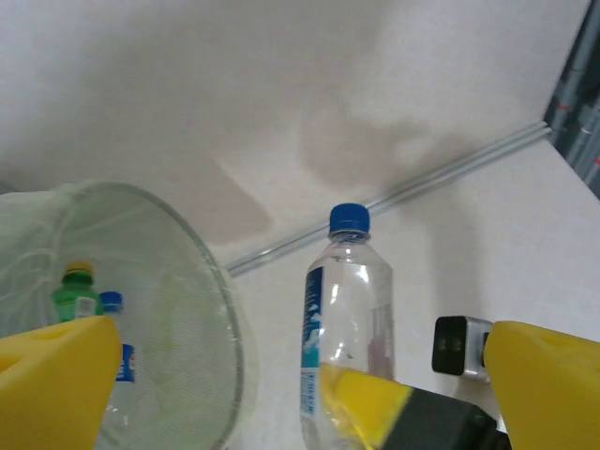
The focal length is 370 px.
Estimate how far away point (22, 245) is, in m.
0.232
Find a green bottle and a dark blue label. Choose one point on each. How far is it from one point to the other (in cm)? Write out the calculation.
Green bottle: pixel (76, 300), depth ≈ 38.3 cm
Dark blue label: pixel (126, 374), depth ≈ 40.2 cm
Gap across the image ≈ 9.6 cm
Depth gap = 40.2 − 38.3 = 1.9 cm
Total distance = √(gap across the image² + depth gap²) = √(9.6² + 1.9²) = 9.8 cm
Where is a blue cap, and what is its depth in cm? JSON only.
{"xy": [111, 299], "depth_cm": 45.3}
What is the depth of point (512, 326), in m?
0.085
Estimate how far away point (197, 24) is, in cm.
45.0
